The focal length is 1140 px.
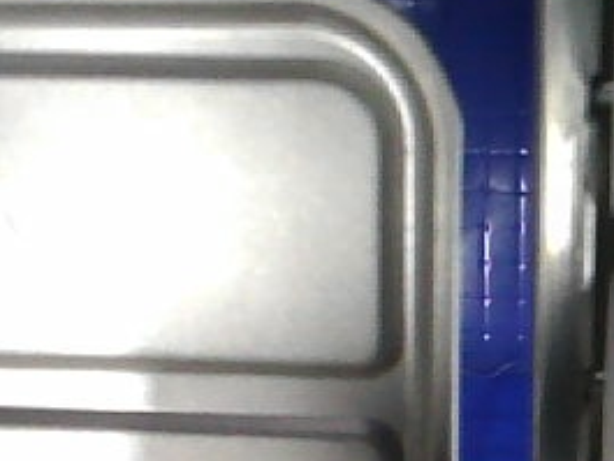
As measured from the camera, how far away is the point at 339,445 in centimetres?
13.6

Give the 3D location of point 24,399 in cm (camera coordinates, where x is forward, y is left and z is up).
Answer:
(14.2, 3.4, -2.1)

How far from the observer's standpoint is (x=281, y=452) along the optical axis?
13.8 cm

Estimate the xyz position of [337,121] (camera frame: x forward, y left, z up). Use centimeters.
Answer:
(12.8, -0.3, 1.2)

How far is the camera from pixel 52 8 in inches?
4.98

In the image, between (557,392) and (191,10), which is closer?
(191,10)

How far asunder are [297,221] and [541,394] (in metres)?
0.06

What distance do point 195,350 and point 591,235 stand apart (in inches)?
2.00

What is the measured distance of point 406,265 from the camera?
0.13 m

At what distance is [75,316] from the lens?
13.9cm

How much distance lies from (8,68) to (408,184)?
0.05m

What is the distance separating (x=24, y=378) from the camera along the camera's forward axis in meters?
0.14

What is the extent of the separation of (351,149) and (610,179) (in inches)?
1.37

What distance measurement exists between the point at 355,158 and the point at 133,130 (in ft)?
0.08

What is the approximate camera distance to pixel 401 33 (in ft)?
0.40

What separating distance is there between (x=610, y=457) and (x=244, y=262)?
5.2cm

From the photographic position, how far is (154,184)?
13.3 centimetres

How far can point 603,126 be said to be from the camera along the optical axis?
0.14 metres

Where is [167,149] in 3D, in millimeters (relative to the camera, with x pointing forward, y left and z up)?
(132, 15, 9)
